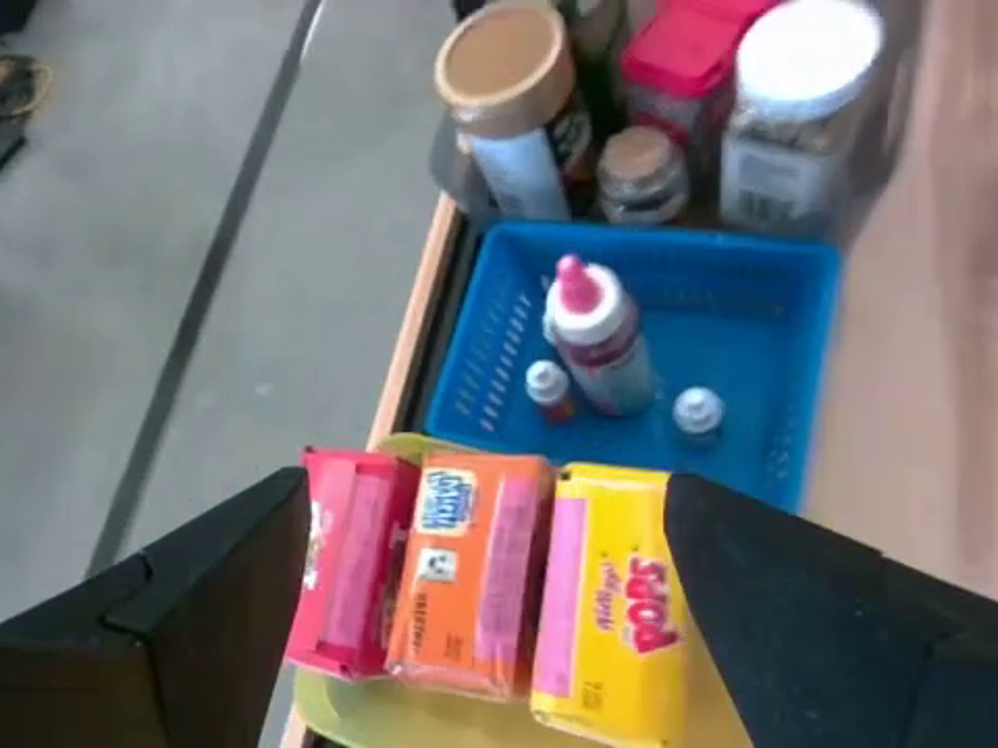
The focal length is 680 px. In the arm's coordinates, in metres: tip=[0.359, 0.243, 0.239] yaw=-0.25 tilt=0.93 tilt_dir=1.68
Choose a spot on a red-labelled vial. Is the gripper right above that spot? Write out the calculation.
Red-labelled vial: at (543, 377)
Spot straight below the gripper: (611, 598)
Gap right in the picture ~ -0.030 m
Gap up in the picture ~ 0.111 m
Picture right, in the arm's axes = (cos(yaw), sin(yaw)) = (cos(-0.25), sin(-0.25)) = (0.969, -0.247)
Picture up, in the arm's axes = (-sin(yaw), cos(yaw)) = (0.247, 0.969)
Move = gap right * picture right + gap up * picture up = -0.030 * (0.969, -0.247) + 0.111 * (0.247, 0.969) = (-0.002, 0.115) m
New position = tip + move = (0.359, 0.243) + (-0.002, 0.115) = (0.357, 0.358) m
Length of the move = sqrt((-0.002)**2 + 0.115**2) = 0.115 m
Lined up (within 0.02 m)? 0.115 >= 0.02, so no
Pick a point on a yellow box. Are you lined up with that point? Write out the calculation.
Yellow box: at (614, 632)
Spot straight below the gripper: (611, 598)
Gap right in the picture ~ -0.001 m
Gap up in the picture ~ -0.008 m
Picture right, in the arm's axes = (cos(yaw), sin(yaw)) = (cos(-0.25), sin(-0.25)) = (0.969, -0.247)
Picture up, in the arm's axes = (-sin(yaw), cos(yaw)) = (0.247, 0.969)
Move = gap right * picture right + gap up * picture up = -0.001 * (0.969, -0.247) + (-0.008) * (0.247, 0.969) = (-0.003, -0.008) m
New position = tip + move = (0.359, 0.243) + (-0.003, -0.008) = (0.356, 0.235) m
Length of the move = sqrt((-0.003)**2 + (-0.008)**2) = 0.009 m
Lined up (within 0.02 m)? 0.009 < 0.02, so yes
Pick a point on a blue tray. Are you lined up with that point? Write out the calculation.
Blue tray: at (734, 291)
Spot straight below the gripper: (611, 598)
Gap right in the picture ~ 0.057 m
Gap up in the picture ~ 0.147 m
Picture right, in the arm's axes = (cos(yaw), sin(yaw)) = (cos(-0.25), sin(-0.25)) = (0.969, -0.247)
Picture up, in the arm's axes = (-sin(yaw), cos(yaw)) = (0.247, 0.969)
Move = gap right * picture right + gap up * picture up = 0.057 * (0.969, -0.247) + 0.147 * (0.247, 0.969) = (0.092, 0.128) m
New position = tip + move = (0.359, 0.243) + (0.092, 0.128) = (0.451, 0.371) m
Length of the move = sqrt(0.092**2 + 0.128**2) = 0.158 m
Lined up (within 0.02 m)? 0.158 >= 0.02, so no
